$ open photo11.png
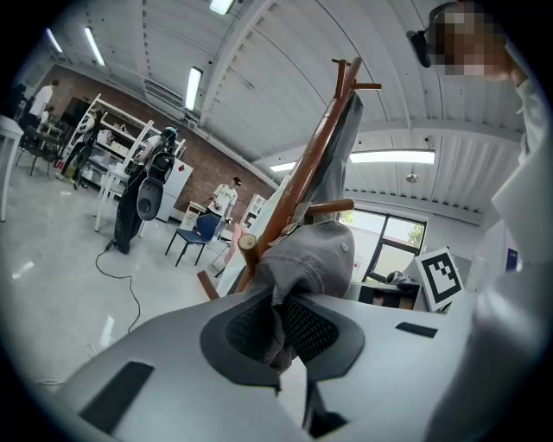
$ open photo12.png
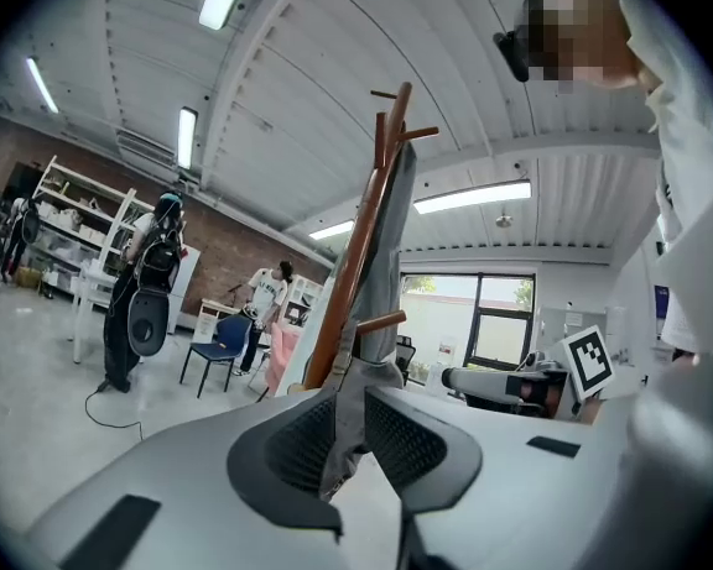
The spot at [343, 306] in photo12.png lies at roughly 0.25 m from the camera.
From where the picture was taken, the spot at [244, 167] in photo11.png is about 4.05 m away.
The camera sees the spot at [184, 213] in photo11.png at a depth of 3.25 m.
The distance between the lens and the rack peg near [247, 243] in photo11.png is 0.11 m.
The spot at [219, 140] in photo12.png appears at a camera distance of 1.84 m.
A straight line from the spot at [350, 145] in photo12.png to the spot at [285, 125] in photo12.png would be 0.78 m long.
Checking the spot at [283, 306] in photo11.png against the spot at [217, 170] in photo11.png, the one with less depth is the spot at [283, 306] in photo11.png.
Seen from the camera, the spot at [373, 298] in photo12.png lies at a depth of 0.31 m.
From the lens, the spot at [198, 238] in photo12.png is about 2.90 m away.
